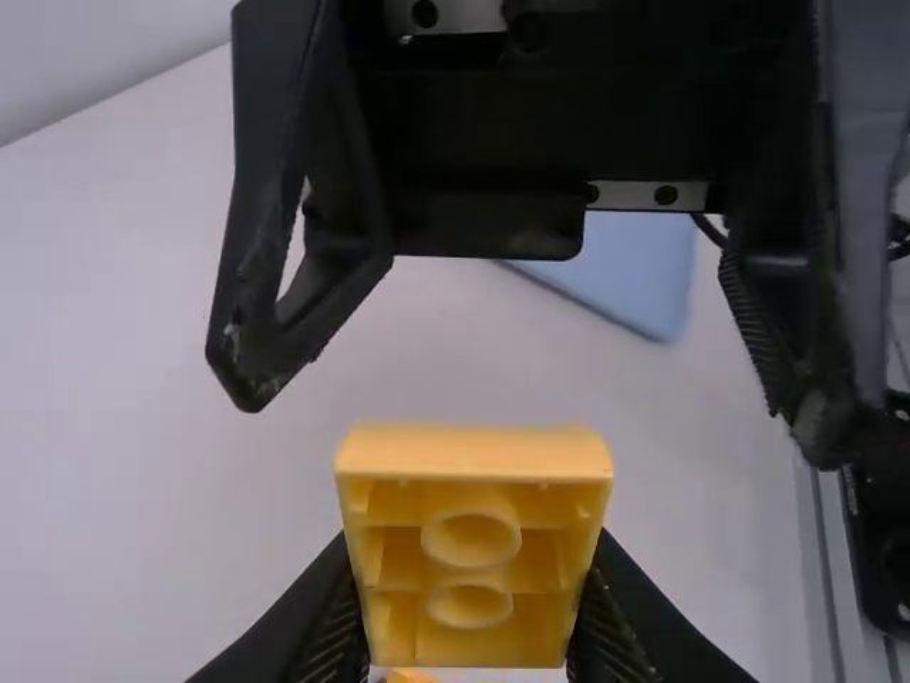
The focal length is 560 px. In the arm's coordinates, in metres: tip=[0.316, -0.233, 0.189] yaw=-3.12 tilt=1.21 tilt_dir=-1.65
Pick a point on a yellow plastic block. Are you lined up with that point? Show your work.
Yellow plastic block: at (428, 551)
Going straight down, the gripper lands at: (470, 548)
Offset right in the image ≈ -0.010 m
Offset up in the image ≈ -0.009 m
Image right, in the arm's axes = (cos(yaw), sin(yaw)) = (cos(-3.12), sin(-3.12)) = (-1.000, -0.022)
Image up, in the arm's axes = (-sin(yaw), cos(yaw)) = (0.022, -1.000)
Move = offset right × image right + offset up × image up = -0.010 × (-1.000, -0.022) + (-0.009) × (0.022, -1.000) = (0.010, 0.009) m
Target = tip + move = (0.316, -0.233) + (0.010, 0.009) = (0.326, -0.224) m
Distance to move = √(0.010² + 0.009²) = 0.013 m
Lined up (within 0.02 m)? 0.013 < 0.02, so yes
